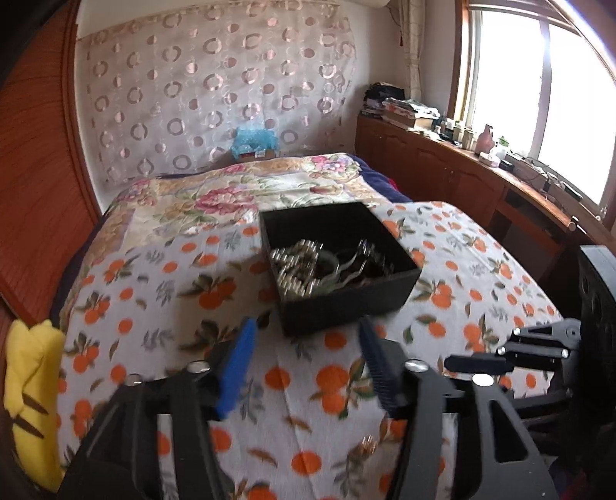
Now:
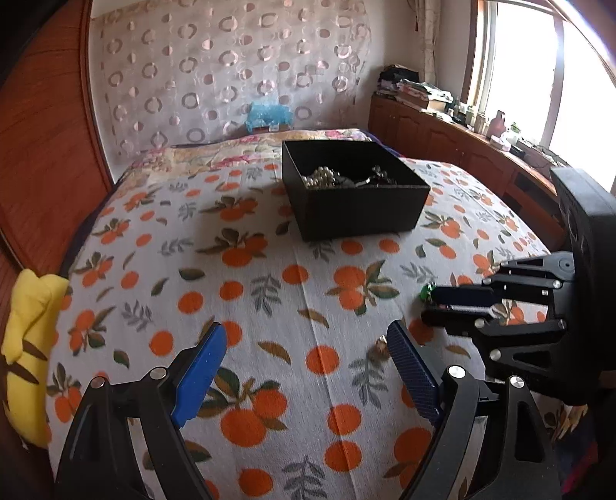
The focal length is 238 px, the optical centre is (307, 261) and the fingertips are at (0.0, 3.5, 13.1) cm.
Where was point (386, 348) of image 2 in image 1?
[366, 448]
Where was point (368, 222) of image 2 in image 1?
[352, 314]
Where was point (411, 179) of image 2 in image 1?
[401, 257]
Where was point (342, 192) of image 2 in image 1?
[321, 299]
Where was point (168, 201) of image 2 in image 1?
[146, 276]
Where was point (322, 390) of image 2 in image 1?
[306, 488]
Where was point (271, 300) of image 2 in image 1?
[255, 408]
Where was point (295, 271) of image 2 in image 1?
[277, 375]
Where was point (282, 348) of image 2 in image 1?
[269, 453]
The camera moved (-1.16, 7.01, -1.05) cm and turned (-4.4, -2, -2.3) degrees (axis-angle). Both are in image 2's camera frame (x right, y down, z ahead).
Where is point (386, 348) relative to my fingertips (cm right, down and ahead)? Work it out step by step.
Same point in image 1: (366, 448)
Lens distortion: too large to triangulate
Depth by eye ~ 15.1 cm
Right of the camera ~ 5.5 cm
Down from the camera ~ 6.0 cm
Offset = (right, down, depth) - fingertips = (5.5, 6.0, 15.1) - (0.0, 3.5, 13.1) = (5.5, 2.5, 2.0) cm
Between the fingers? no
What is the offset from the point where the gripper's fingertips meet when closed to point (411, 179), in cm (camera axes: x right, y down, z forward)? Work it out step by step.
Same point in image 1: (401, 257)
Lens distortion: too large to triangulate
Depth by eye ~ 22.7 cm
Right of the camera ~ 11.2 cm
Down from the camera ~ -8.9 cm
Offset = (right, down, depth) - fingertips = (11.2, -8.9, 22.7) - (0.0, 3.5, 13.1) = (11.2, -12.4, 9.6) cm
Between the fingers? no
